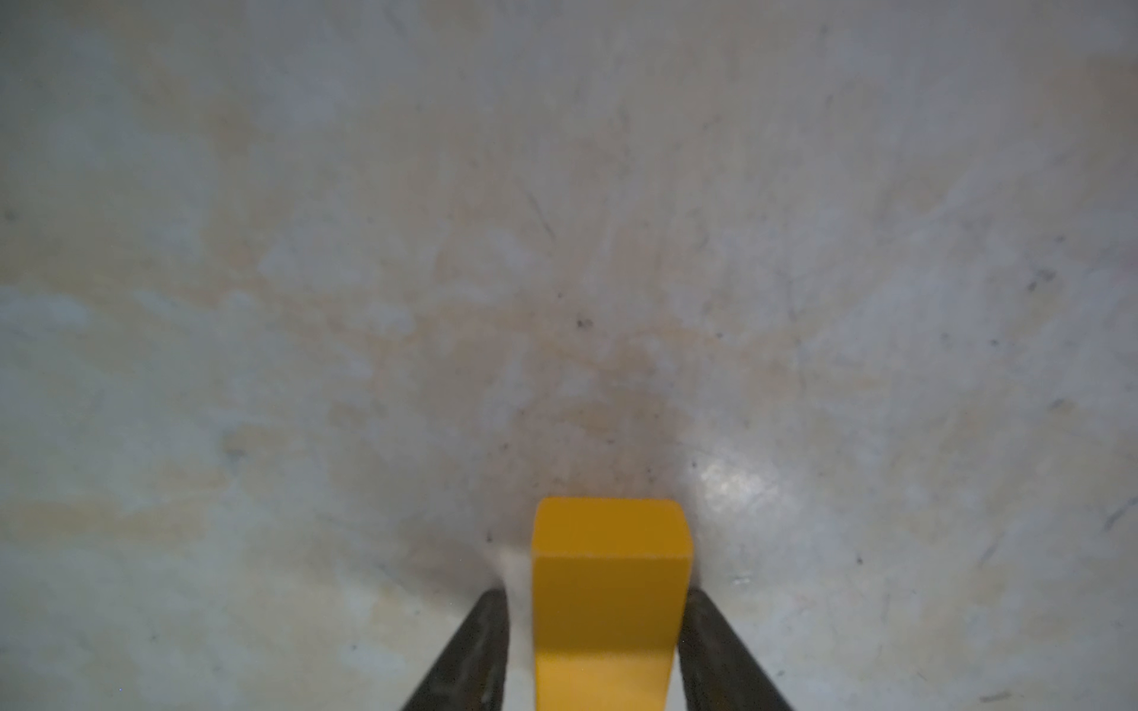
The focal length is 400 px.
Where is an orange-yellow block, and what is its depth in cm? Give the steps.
Pixel: (610, 546)
Opposite edges: (533, 604), (683, 604)
Apparent size = 683 − 533 = 150 px
True size ≈ 2.7 cm
Distance from the camera = focal length × true size ÷ apparent size = 400 × 2.7 ÷ 150 = 7.2 cm
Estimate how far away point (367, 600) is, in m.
0.088
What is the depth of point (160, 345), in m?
0.067
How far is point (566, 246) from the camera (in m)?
0.061
